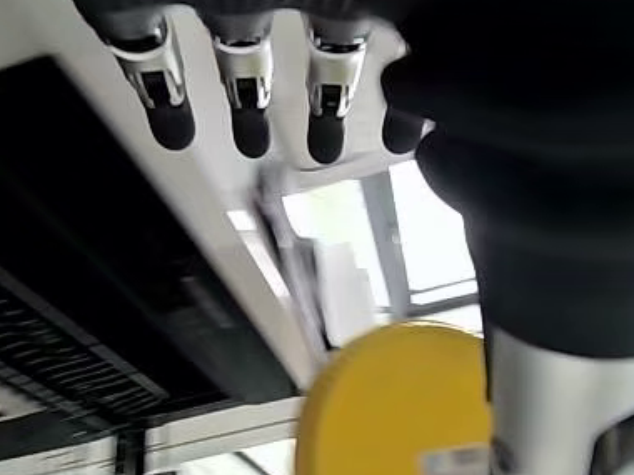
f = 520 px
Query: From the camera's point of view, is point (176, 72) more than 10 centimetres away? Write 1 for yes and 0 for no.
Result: 1
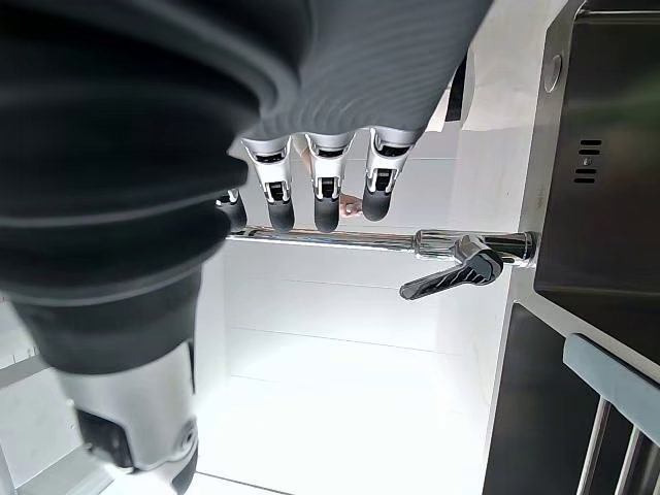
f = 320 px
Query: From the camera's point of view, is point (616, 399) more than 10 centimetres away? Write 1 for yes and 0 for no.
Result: 1
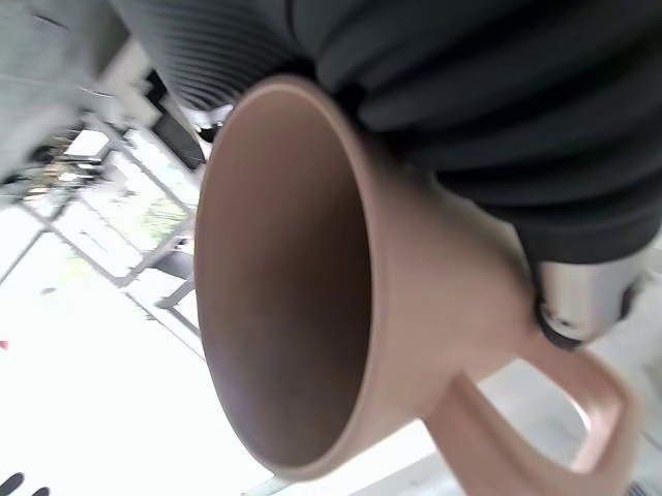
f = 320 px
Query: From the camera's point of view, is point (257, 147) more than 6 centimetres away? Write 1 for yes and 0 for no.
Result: 1
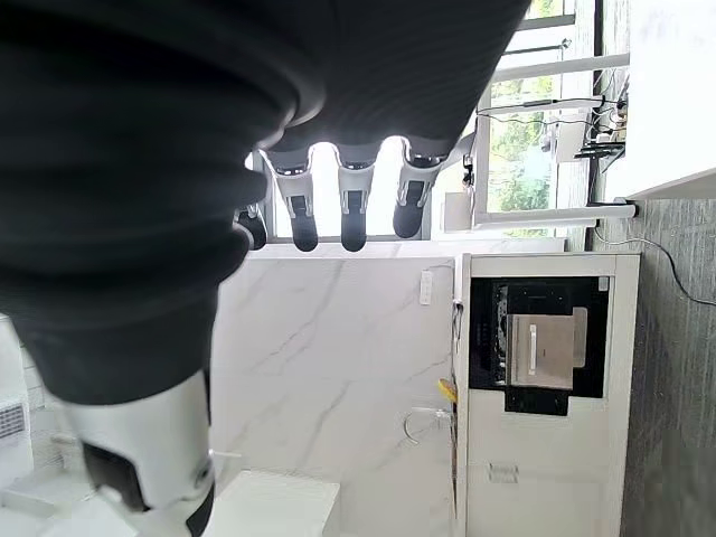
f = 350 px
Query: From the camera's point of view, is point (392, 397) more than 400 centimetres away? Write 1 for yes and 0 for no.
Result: 0
